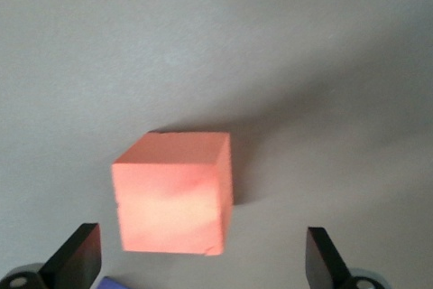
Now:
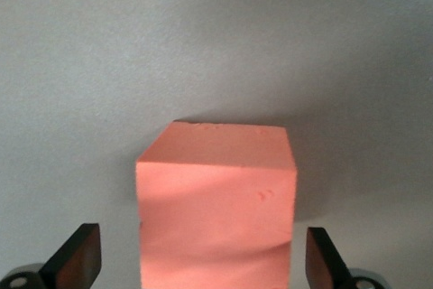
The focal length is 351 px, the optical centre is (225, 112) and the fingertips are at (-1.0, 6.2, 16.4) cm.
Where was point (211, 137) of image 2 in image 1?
[172, 143]
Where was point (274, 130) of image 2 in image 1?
[219, 135]
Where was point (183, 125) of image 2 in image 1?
[154, 135]
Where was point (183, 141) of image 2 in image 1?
[151, 147]
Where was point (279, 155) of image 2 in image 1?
[214, 154]
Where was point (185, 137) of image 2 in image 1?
[153, 144]
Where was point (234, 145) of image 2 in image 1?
[186, 149]
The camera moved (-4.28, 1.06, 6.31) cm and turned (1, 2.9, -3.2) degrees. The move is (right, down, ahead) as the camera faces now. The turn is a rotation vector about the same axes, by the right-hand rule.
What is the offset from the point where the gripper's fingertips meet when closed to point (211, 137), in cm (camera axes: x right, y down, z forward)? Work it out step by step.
Match in image 1: (172, 143)
Lens distortion: small
With the camera's turn undone = (172, 143) rotated by (-1, -2.9, 3.2) degrees = (152, 146)
Parallax in x = 152 - 211 = -59 px
Pixels from centre = 152 - 225 = -73 px
Depth = (focal length × move right - pixels from centre × move ahead) / parallax = (351 × (-4.28) - (-73) × 6.31) / (-59) = (-1502.28 - (-460.63)) / (-59) = -1041.65 / (-59) = 17.7 cm
Right of the camera = (x - centre x) × depth / focal length = (211 - 225) × 17.7 / 351 = -0.7 cm
Down from the camera = (y - centre y) × depth / focal length = (137 - 112) × 17.7 / 351 = 1.3 cm
Offset = (right, down, depth) - fingertips = (-0.7, 1.3, 17.7) - (-1.0, 6.2, 16.4) = (0.3, -4.9, 1.3) cm
Would closing now pinch that exact spot? no
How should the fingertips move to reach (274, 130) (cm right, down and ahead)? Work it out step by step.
Match in image 1: (219, 135)
Lens distortion: small
With the camera's turn undone = (219, 135) rotated by (-1, -2.9, 3.2) degrees = (200, 140)
Parallax in x = 200 - 274 = -74 px
Pixels from centre = 200 - 225 = -25 px
Depth = (focal length × move right - pixels from centre × move ahead) / parallax = (351 × (-4.28) - (-25) × 6.31) / (-74) = (-1502.28 - (-157.75)) / (-74) = -1344.53 / (-74) = 18.2 cm
Right of the camera = (x - centre x) × depth / focal length = (274 - 225) × 18.2 / 351 = 2.5 cm
Down from the camera = (y - centre y) × depth / focal length = (130 - 112) × 18.2 / 351 = 0.9 cm
Offset = (right, down, depth) - fingertips = (2.5, 0.9, 18.2) - (-1.0, 6.2, 16.4) = (3.5, -5.3, 1.8) cm
Would closing now pinch that exact spot? no
